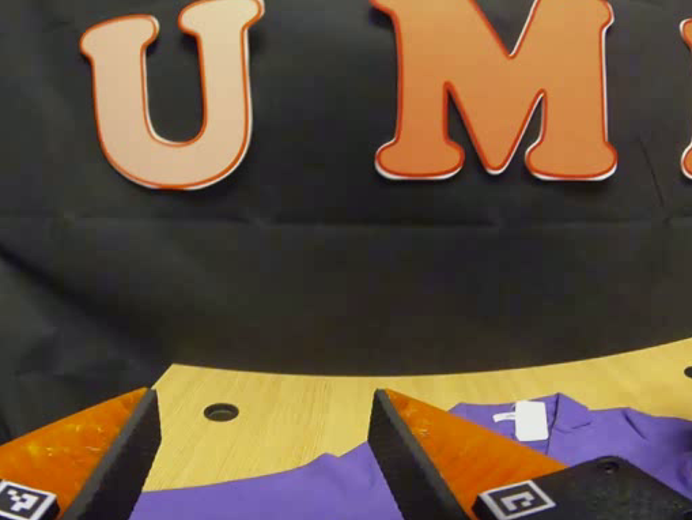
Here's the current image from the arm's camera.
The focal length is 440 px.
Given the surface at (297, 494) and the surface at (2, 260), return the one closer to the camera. The surface at (297, 494).
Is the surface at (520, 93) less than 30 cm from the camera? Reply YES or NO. NO.
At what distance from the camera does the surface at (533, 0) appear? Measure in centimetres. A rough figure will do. Around 48 cm.
